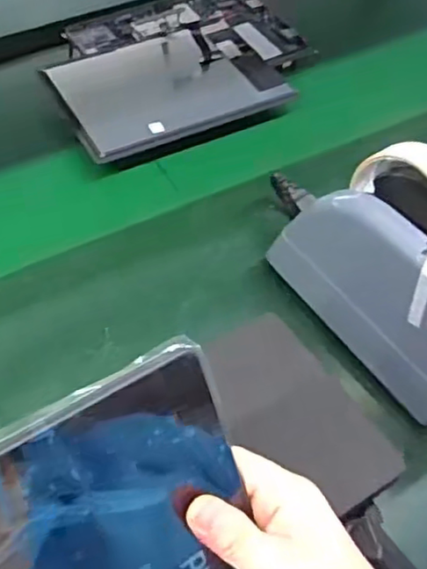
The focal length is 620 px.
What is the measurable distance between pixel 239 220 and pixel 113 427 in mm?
357

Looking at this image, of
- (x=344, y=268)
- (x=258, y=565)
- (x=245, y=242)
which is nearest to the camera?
(x=258, y=565)

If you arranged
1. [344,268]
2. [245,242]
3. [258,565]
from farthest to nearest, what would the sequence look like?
[245,242]
[344,268]
[258,565]

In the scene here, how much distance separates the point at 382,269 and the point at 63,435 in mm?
300

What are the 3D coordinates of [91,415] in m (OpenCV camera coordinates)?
(-0.055, 0.058, 0.267)

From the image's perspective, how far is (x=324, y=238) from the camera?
0.519 m

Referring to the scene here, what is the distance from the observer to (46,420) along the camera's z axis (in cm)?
25.8

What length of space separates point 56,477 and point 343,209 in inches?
12.76

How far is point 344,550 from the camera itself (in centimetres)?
31.7

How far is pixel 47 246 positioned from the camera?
653mm

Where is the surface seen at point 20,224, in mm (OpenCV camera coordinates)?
(-210, -65, 645)

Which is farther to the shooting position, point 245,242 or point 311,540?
point 245,242

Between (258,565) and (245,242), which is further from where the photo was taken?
(245,242)

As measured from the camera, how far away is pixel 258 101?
2.213ft

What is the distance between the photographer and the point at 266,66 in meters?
0.731

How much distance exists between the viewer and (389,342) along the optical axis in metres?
0.506

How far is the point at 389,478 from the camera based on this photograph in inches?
17.86

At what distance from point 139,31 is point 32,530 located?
64.5 cm

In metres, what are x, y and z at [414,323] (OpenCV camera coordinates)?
(0.142, 0.029, 0.477)

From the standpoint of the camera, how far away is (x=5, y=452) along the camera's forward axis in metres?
0.248

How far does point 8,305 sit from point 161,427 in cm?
29.4

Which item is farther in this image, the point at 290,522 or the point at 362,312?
the point at 362,312

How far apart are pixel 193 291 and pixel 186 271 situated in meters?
0.020
